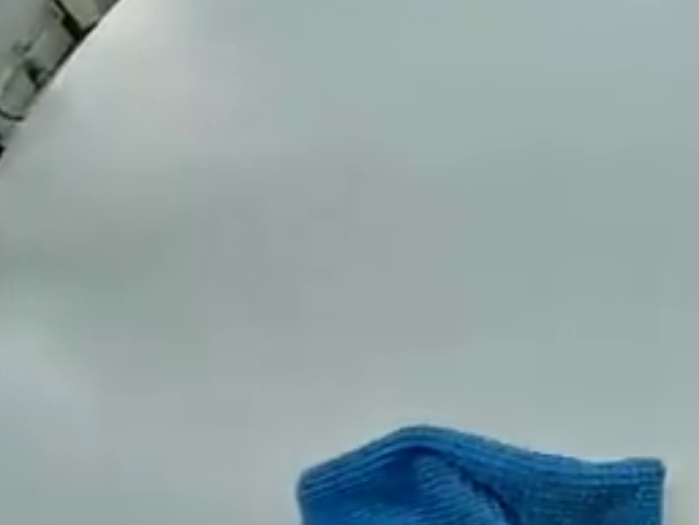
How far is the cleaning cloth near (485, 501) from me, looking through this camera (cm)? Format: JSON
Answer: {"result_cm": 10.2}
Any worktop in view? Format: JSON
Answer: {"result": true}
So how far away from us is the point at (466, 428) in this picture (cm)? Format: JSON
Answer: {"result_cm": 15.3}
